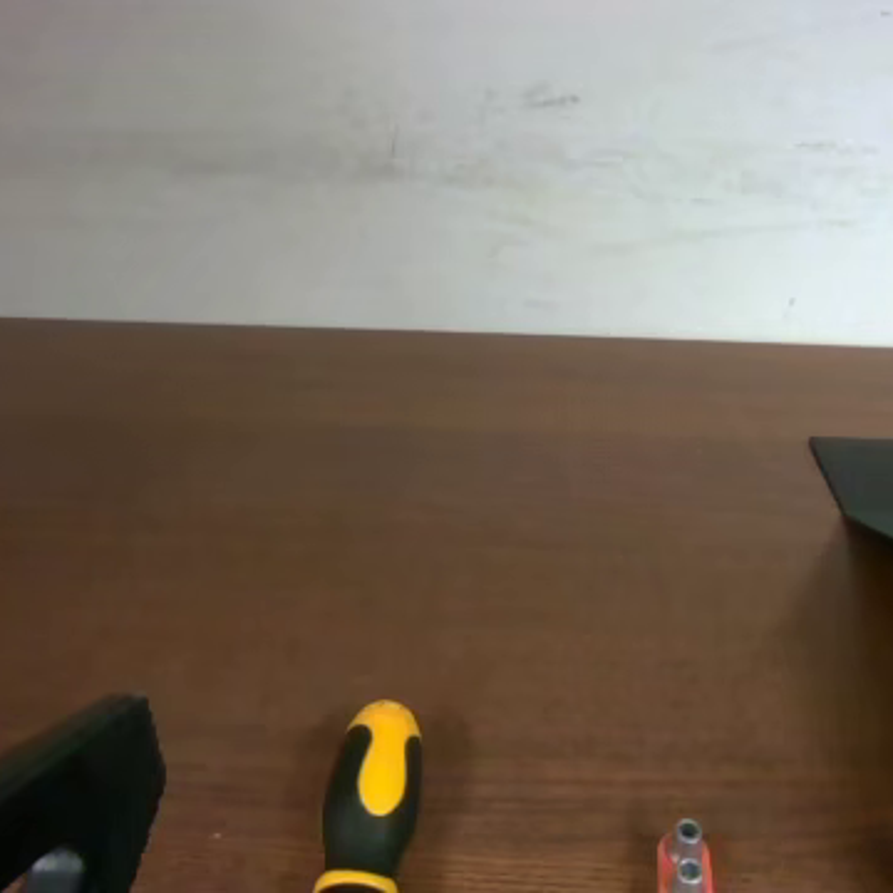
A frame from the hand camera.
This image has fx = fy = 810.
Along the approach axis only, how far from the fingertips to the yellow-and-black screwdriver?
Answer: Estimated 10.7 cm.
What lateral offset separates the yellow-and-black screwdriver from the gripper's fingertips?
Answer: I'd say 5.2 cm to the left.
vertical distance from gripper axis to the yellow-and-black screwdriver (tool frame)?
Answer: 13.0 cm down relative to the gripper axis.
